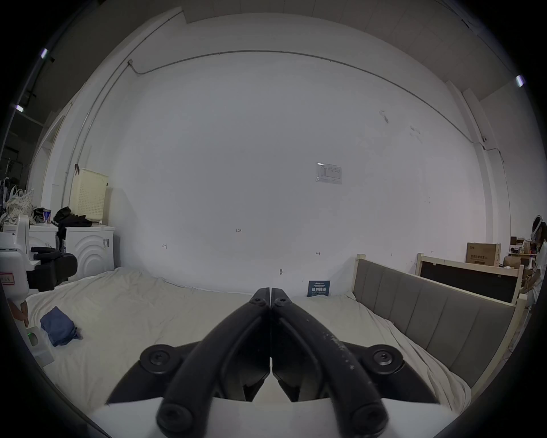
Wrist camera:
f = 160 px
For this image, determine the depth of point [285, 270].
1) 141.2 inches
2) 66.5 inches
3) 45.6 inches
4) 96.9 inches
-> 3)
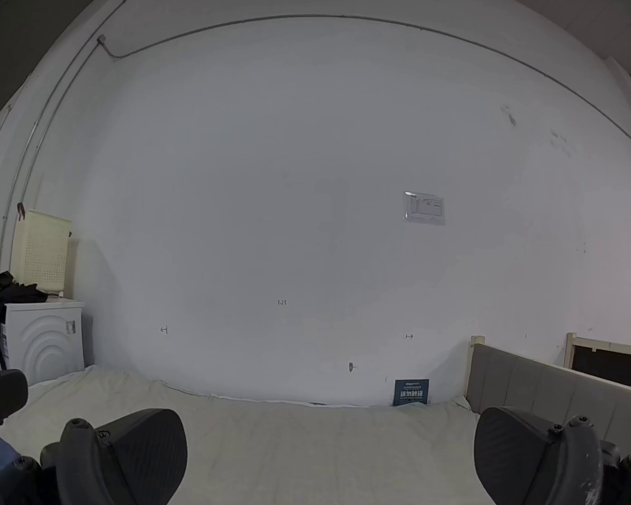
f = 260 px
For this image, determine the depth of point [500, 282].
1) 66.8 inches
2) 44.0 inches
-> 2)
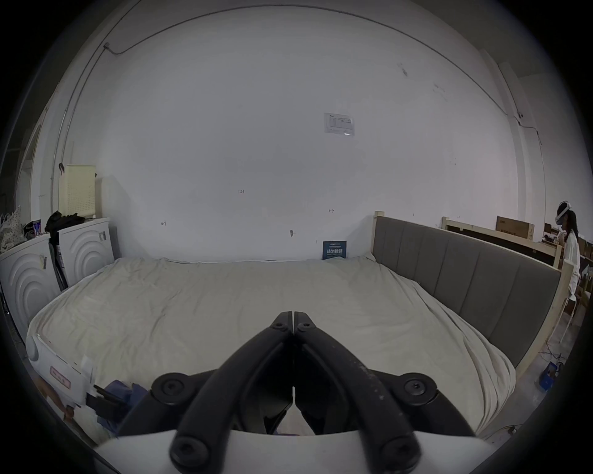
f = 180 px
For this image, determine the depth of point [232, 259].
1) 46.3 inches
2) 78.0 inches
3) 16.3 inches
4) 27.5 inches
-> 1)
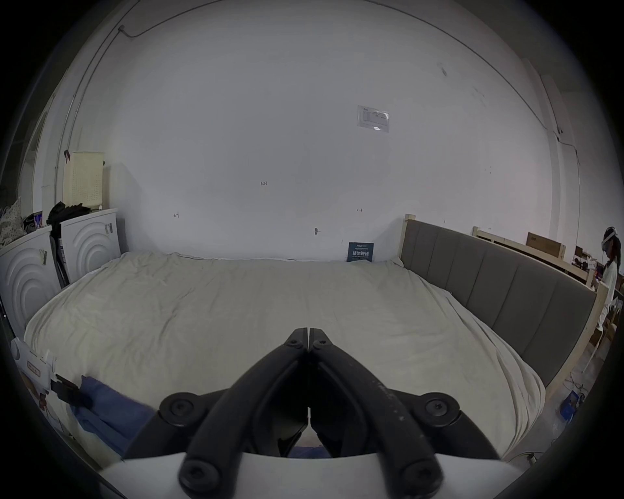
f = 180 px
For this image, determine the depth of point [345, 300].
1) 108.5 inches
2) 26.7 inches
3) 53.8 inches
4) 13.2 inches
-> 2)
